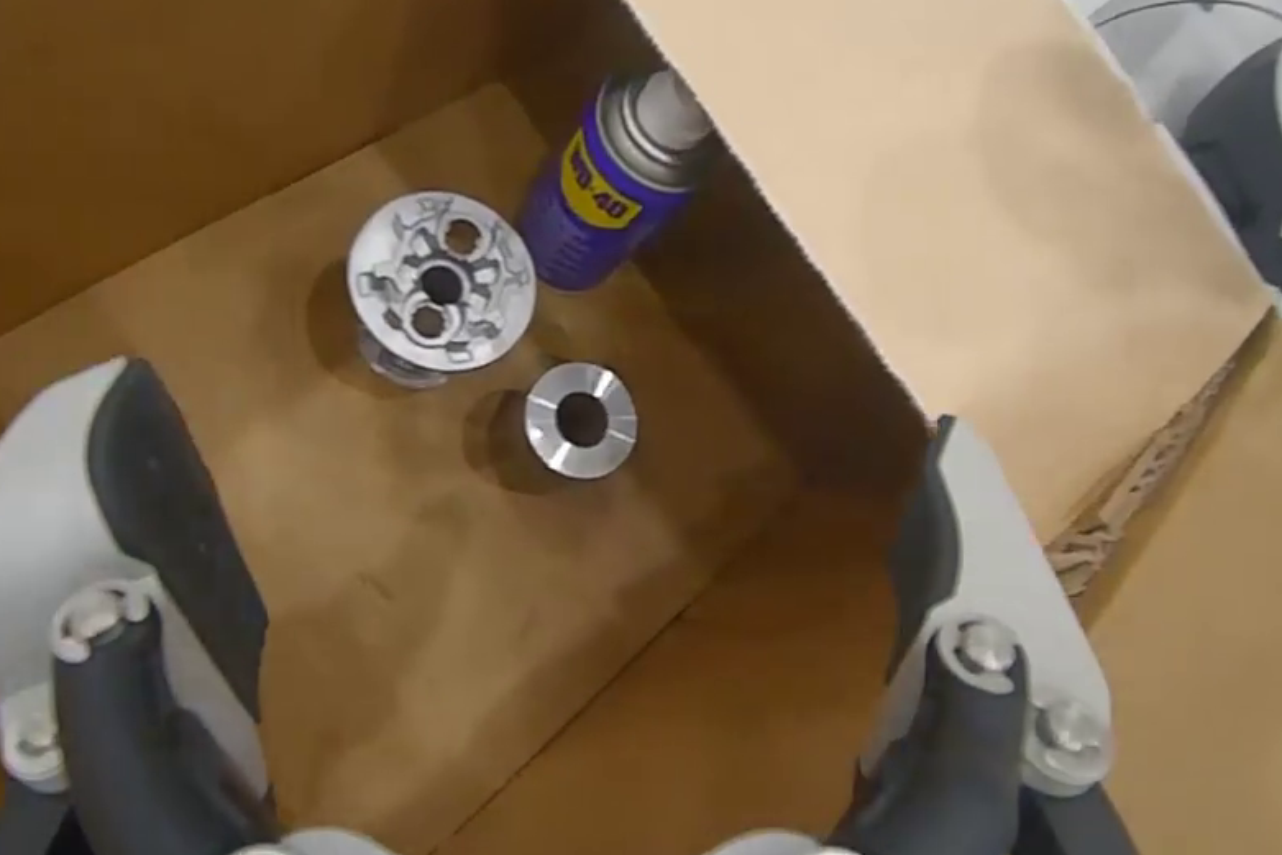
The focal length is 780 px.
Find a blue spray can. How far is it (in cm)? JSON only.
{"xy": [636, 155], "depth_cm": 22.8}
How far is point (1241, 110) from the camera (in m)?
1.40
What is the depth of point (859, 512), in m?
0.28
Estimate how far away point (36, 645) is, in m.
0.08
